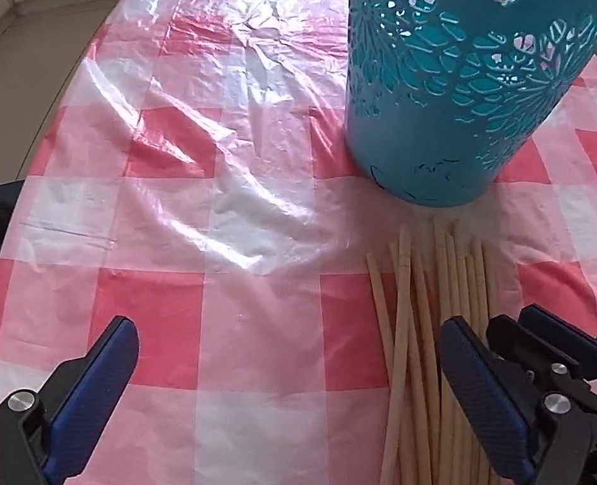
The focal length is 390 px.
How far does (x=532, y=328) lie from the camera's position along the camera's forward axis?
15.9 cm

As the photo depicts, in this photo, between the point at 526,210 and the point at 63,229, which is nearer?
the point at 63,229

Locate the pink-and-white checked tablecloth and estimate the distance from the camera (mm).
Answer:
[225,213], 199 mm

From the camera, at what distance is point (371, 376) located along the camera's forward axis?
0.165 metres

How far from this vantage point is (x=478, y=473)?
0.142 m

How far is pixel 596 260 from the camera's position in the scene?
19.6 centimetres

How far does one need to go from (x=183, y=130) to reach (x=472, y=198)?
0.176 m

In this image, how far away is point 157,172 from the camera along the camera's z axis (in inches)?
8.17

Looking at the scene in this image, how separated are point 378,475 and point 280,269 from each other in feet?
0.350

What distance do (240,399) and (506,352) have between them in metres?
0.119

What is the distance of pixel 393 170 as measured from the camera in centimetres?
19.5

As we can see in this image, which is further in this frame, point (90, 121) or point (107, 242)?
point (90, 121)

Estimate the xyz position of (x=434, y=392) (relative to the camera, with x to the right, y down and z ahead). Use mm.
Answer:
(61, 69, 160)

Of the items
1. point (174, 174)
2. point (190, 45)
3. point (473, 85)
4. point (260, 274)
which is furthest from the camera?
point (190, 45)

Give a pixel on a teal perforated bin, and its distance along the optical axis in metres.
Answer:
(472, 54), 0.115 metres

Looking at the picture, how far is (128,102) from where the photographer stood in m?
0.230

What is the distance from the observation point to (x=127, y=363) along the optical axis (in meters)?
0.106

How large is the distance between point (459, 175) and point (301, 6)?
0.218 m

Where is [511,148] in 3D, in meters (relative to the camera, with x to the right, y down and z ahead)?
(0.103, -0.044, 0.164)
